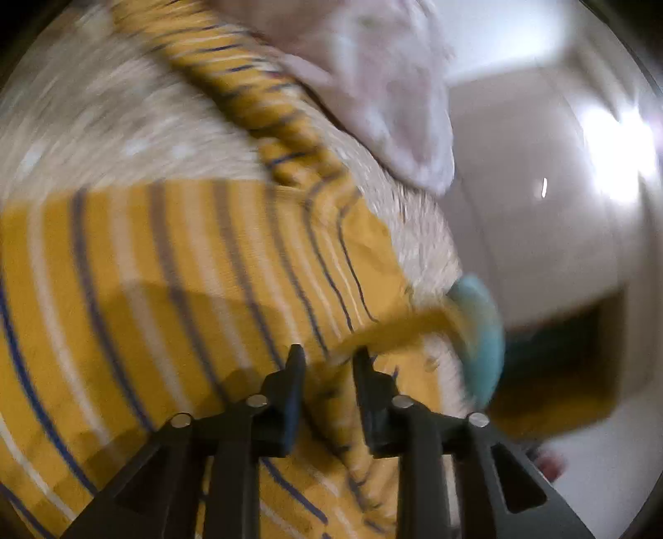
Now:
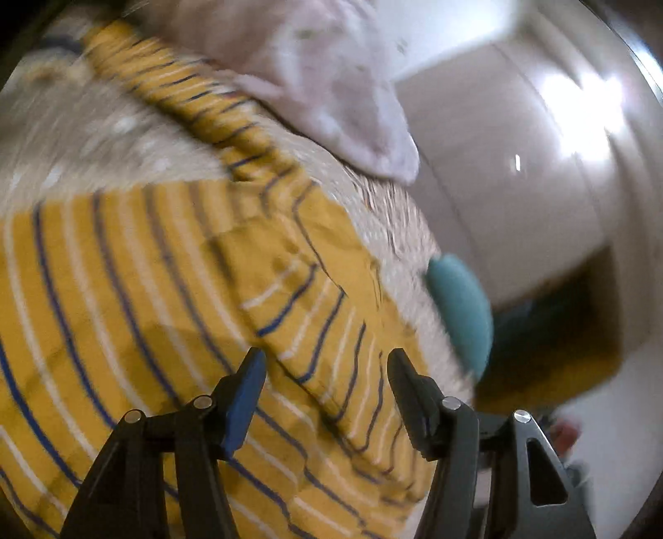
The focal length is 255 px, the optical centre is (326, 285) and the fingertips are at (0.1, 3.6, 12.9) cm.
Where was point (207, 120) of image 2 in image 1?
[245, 100]
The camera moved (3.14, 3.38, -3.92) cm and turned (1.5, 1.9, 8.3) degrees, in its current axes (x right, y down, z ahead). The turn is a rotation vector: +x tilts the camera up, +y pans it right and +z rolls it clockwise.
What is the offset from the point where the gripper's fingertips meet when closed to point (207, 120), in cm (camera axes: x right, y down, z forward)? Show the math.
In image 1: (245, 100)
Lens distortion: too large to triangulate
Depth ≈ 18.1 cm
Right of the camera ≈ -11.1 cm
Down from the camera ≈ -15.3 cm
Offset = (right, down, depth) − fingertips = (-11.1, -15.3, 18.1) − (0.1, 3.6, 12.9) = (-11.2, -18.9, 5.2) cm
Between the fingers? no
